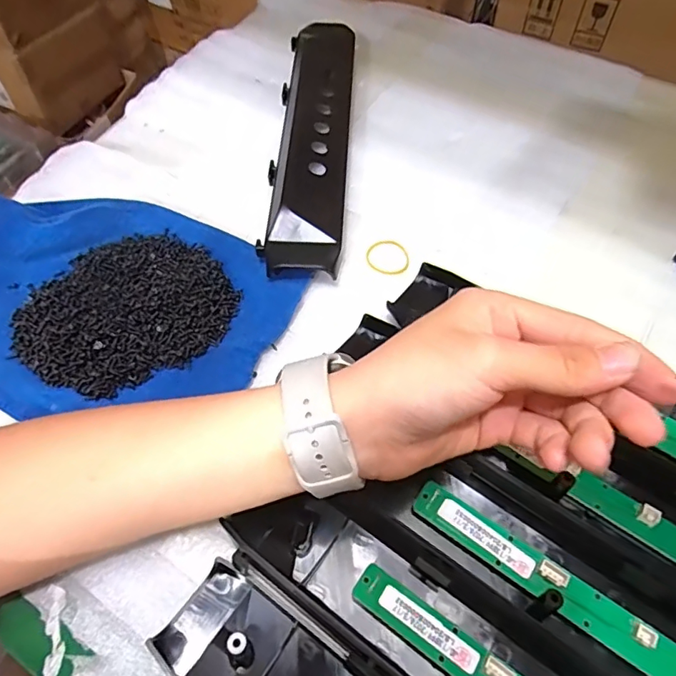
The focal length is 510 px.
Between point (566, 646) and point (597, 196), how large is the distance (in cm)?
29.3

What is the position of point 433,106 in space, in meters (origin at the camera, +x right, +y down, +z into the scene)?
(0.081, -0.197, 0.437)

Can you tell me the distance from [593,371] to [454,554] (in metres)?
0.124

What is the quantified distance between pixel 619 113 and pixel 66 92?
142.5cm

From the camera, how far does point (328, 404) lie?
20.3cm

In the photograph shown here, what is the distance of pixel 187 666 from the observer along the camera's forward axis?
229mm

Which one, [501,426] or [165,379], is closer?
[501,426]

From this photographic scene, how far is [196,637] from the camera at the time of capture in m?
0.238

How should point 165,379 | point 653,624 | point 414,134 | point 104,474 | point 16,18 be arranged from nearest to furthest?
point 104,474 → point 653,624 → point 165,379 → point 414,134 → point 16,18

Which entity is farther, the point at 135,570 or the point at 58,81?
the point at 58,81

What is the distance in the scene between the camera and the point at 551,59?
1.503 feet

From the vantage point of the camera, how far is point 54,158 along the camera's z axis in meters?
0.406

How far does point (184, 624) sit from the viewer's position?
0.241 meters

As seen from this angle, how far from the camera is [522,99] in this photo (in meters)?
0.437

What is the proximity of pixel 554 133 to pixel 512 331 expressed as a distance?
27.8 cm

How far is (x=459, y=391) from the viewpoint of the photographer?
0.189m

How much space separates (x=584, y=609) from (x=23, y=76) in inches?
60.66

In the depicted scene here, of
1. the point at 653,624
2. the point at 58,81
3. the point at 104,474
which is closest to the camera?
the point at 104,474

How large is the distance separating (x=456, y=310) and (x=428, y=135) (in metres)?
0.251

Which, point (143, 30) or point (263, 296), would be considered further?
point (143, 30)

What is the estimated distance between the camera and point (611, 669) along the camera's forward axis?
0.761 feet

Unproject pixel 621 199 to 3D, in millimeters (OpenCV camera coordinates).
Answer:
(205, -100, 372)

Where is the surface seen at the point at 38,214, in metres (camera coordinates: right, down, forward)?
(-0.212, -0.087, 0.363)
